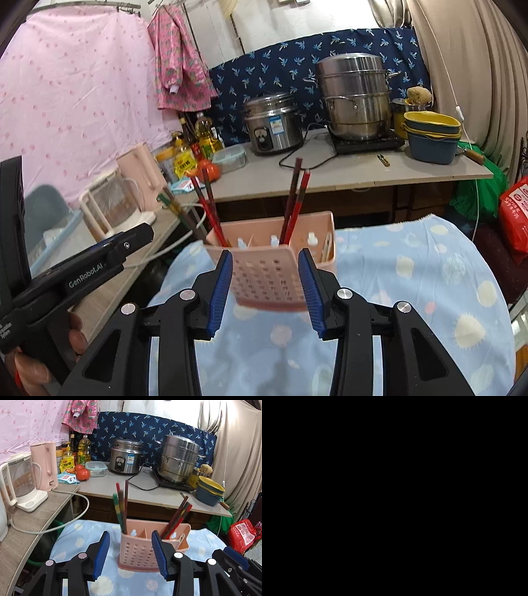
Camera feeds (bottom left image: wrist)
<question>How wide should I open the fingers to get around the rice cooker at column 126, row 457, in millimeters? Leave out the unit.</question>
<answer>226</answer>
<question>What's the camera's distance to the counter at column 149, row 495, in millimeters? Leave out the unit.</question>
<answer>647</answer>
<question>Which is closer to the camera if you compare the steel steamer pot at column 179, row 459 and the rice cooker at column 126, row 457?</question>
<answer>steel steamer pot</answer>
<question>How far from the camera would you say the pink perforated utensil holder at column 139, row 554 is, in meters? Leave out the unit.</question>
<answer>0.264</answer>
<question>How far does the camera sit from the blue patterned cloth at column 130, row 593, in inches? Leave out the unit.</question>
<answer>9.4</answer>
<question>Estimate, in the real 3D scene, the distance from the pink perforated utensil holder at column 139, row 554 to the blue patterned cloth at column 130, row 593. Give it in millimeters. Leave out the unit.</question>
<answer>120</answer>
